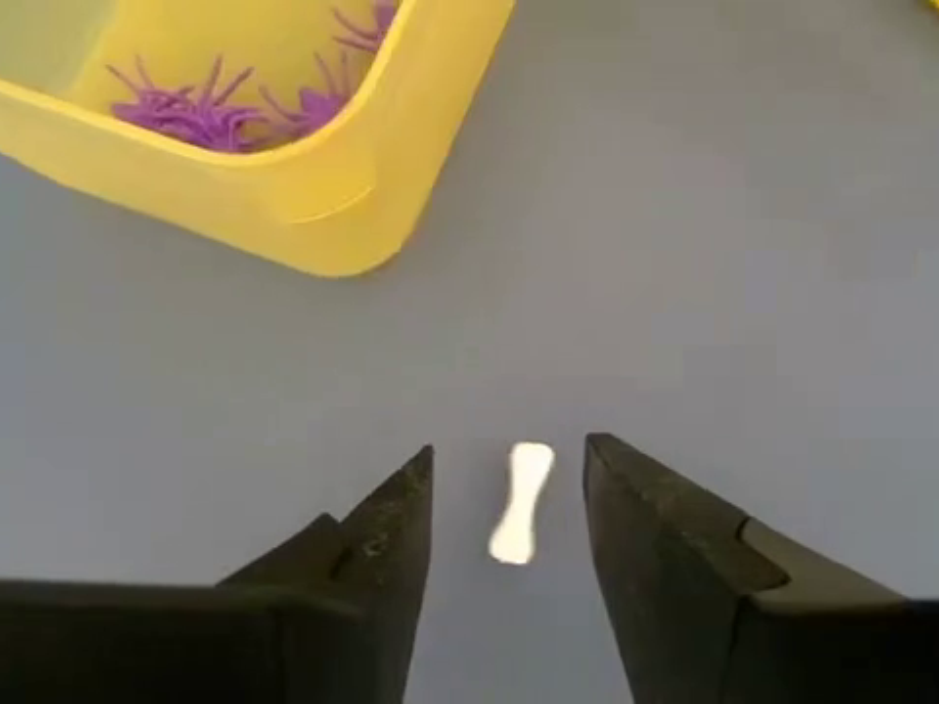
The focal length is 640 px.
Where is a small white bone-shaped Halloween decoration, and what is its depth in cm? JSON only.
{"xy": [521, 503], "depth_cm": 13.2}
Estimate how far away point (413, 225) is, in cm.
15.1
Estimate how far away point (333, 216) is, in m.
0.114
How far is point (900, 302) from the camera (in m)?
0.135
